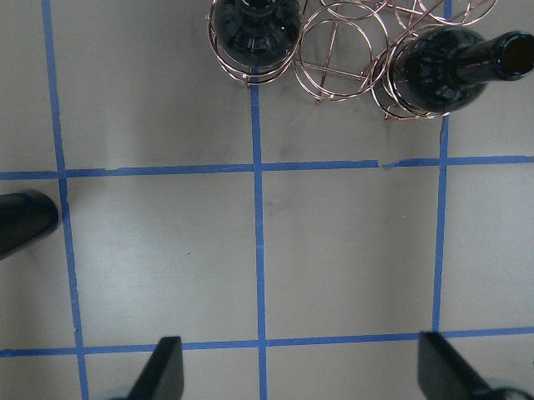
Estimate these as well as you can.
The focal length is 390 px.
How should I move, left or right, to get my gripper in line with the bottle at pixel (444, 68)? right
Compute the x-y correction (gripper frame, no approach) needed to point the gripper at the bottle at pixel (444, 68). 124 mm right, 148 mm up
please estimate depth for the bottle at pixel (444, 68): 300 mm
